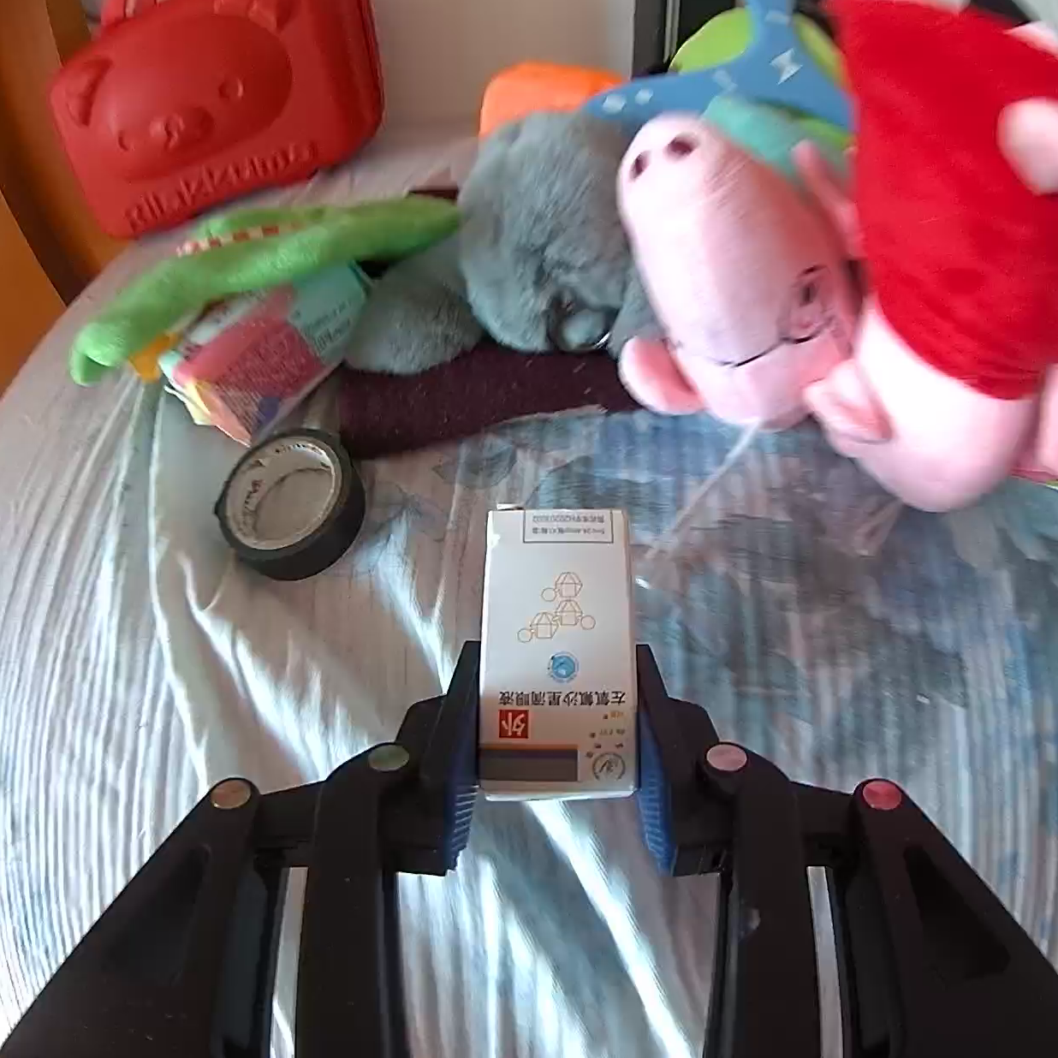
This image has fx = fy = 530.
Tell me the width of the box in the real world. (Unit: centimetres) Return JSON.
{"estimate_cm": 2.9}
